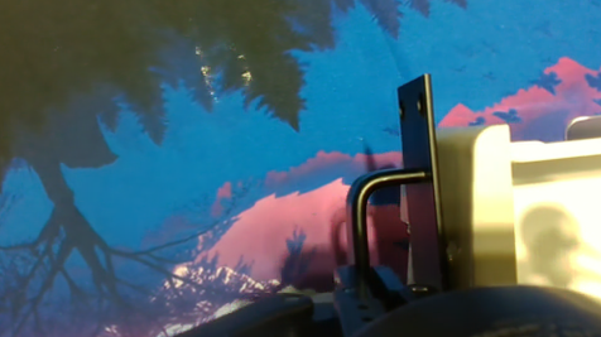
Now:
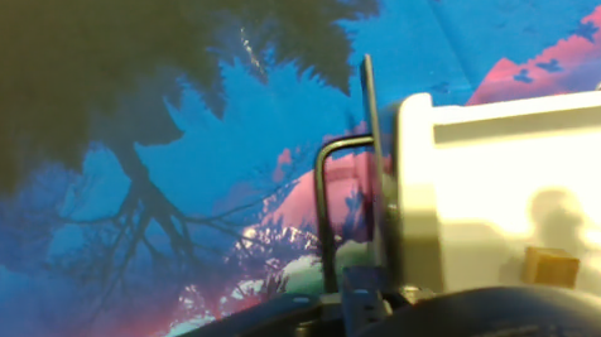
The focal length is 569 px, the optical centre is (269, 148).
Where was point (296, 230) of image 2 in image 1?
[231, 271]
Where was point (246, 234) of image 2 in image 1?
[177, 272]
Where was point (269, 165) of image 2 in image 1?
[207, 199]
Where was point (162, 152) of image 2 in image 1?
[91, 176]
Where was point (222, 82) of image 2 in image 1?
[163, 106]
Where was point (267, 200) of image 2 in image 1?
[202, 236]
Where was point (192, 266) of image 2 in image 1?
[114, 304]
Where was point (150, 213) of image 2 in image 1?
[72, 243]
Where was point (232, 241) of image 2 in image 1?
[161, 279]
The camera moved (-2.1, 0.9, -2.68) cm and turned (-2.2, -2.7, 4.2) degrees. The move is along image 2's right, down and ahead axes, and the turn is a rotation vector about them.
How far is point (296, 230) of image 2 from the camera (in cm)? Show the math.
Match in image 1: (231, 271)
Lens distortion: small
Corrected for the turn = (231, 271) rotated by (2.2, 2.7, -4.2) degrees = (266, 250)
Shift in x = 266 − 296 = -30 px
Pixels from centre = 266 − 269 = -3 px
Depth = (focal length × move right − pixels from centre × move ahead) / shift = (569 × (-2.1) − (-3) × (-2.68)) / (-30) = (-1194.9 − 8.04) / (-30) = -1202.94 / (-30) = 40.1 cm
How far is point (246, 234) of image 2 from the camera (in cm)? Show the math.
Match in image 1: (177, 272)
Lens distortion: small
Corrected for the turn = (177, 272) rotated by (2.2, 2.7, -4.2) degrees = (213, 254)
Shift in x = 213 − 246 = -33 px
Pixels from centre = 213 − 269 = -56 px
Depth = (focal length × move right − pixels from centre × move ahead) / shift = (569 × (-2.1) − (-56) × (-2.68)) / (-33) = (-1194.9 − 150.08) / (-33) = -1344.98 / (-33) = 40.8 cm
